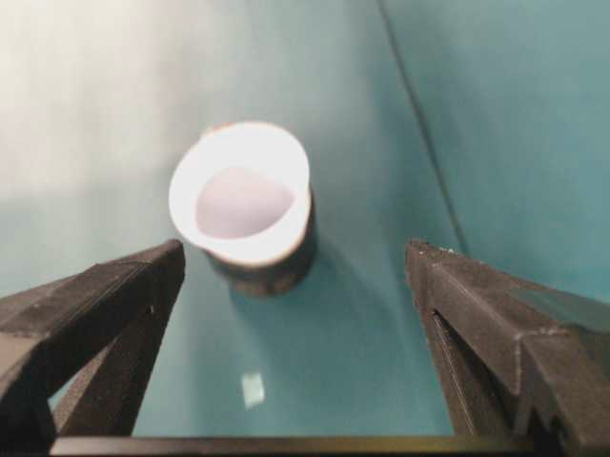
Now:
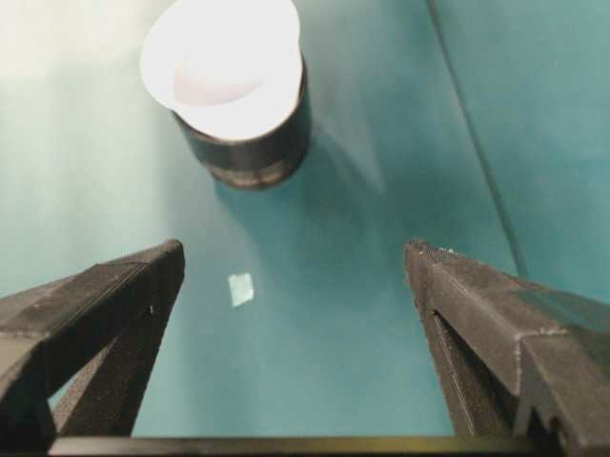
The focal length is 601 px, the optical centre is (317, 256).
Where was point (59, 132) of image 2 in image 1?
[90, 239]
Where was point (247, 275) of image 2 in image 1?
[258, 377]
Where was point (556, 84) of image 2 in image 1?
[536, 198]
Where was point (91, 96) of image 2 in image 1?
[119, 206]
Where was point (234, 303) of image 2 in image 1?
[247, 405]
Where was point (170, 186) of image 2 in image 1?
[189, 291]
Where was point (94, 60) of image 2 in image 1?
[122, 172]
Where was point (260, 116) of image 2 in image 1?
[272, 243]
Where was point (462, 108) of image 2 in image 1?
[452, 220]
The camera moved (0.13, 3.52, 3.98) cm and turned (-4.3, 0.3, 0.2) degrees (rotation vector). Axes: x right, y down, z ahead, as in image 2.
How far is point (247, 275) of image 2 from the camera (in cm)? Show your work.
Match in image 1: (258, 377)
Lens distortion: small
With the camera's turn undone = (258, 377) rotated by (4.3, -0.3, -0.2) degrees = (256, 331)
Shift in y = 331 - 275 = 56 px
Pixels from centre = 331 - 256 = 75 px
Depth = (focal length · move down - pixels from centre · move ahead) / shift = (601 · 3.52 - 75 · 3.98) / 56 = (2115.52 - 298.5) / 56 = 1817.02 / 56 = 32.4 cm
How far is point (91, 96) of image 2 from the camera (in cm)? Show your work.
Match in image 1: (119, 206)
Lens distortion: small
With the camera's turn undone = (119, 206) rotated by (4.3, -0.3, -0.2) degrees = (113, 161)
Shift in y = 161 - 96 = 65 px
Pixels from centre = 161 - 256 = -95 px
Depth = (focal length · move down - pixels from centre · move ahead) / shift = (601 · 3.52 - (-95) · 3.98) / 65 = (2115.52 - (-378.1)) / 65 = 2493.62 / 65 = 38.4 cm
